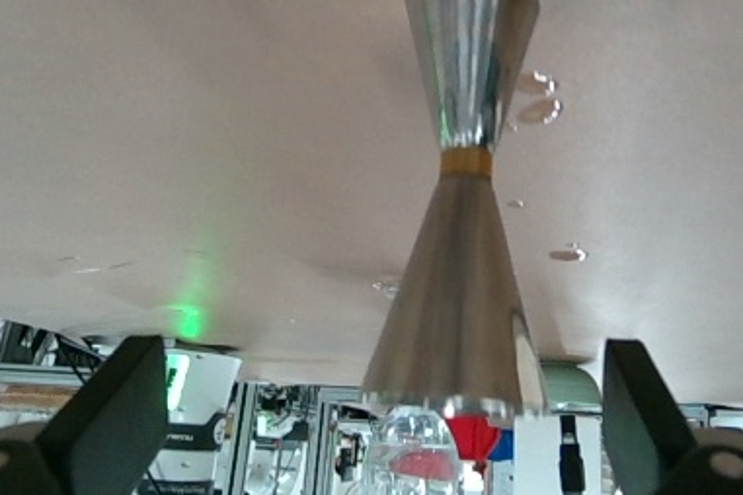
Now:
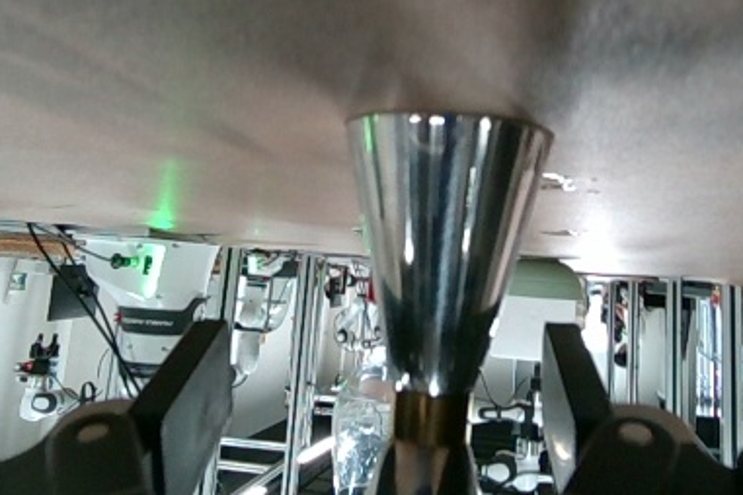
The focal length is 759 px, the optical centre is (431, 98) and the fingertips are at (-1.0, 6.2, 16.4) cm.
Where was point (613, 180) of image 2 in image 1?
[596, 86]
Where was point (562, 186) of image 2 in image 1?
[553, 103]
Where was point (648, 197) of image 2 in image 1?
[629, 126]
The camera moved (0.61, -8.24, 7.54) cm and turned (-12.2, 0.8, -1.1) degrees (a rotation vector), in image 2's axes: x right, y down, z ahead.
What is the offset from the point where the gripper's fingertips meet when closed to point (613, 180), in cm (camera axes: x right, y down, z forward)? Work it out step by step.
In image 1: (596, 86)
Lens distortion: small
With the camera's turn undone = (596, 86) rotated by (12.2, -0.8, 1.1) degrees = (591, -75)
Shift in y = -75 - 180 = -255 px
Pixels from centre = -75 - 98 = -173 px
Depth = (focal length · move down - pixels from centre · move ahead) / shift = (759 · (-8.24) - (-173) · 7.54) / (-255) = (-6254.16 - (-1304.42)) / (-255) = -4949.74 / (-255) = 19.4 cm
Right of the camera = (x - centre x) · depth / focal length = (613 - 431) · 19.4 / 759 = 4.7 cm
Down from the camera = (y - centre y) · depth / focal length = (180 - 98) · 19.4 / 759 = 2.1 cm
From the fingertips = (right, down, depth) - fingertips = (4.7, 2.1, 19.4) - (-1.0, 6.2, 16.4) = (5.7, -4.1, 3.0) cm
Between the fingers? no
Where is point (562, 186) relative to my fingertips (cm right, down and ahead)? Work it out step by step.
In image 1: (553, 103)
Lens distortion: small
With the camera's turn undone = (553, 103) rotated by (12.2, -0.8, 1.1) degrees = (546, -58)
Shift in y = -58 - 186 = -244 px
Pixels from centre = -58 - 98 = -156 px
Depth = (focal length · move down - pixels from centre · move ahead) / shift = (759 · (-8.24) - (-156) · 7.54) / (-244) = (-6254.16 - (-1176.24)) / (-244) = -5077.92 / (-244) = 20.8 cm
Right of the camera = (x - centre x) · depth / focal length = (562 - 431) · 20.8 / 759 = 3.6 cm
Down from the camera = (y - centre y) · depth / focal length = (186 - 98) · 20.8 / 759 = 2.4 cm
From the fingertips = (right, down, depth) - fingertips = (3.6, 2.4, 20.8) - (-1.0, 6.2, 16.4) = (4.6, -3.8, 4.4) cm
Between the fingers? no
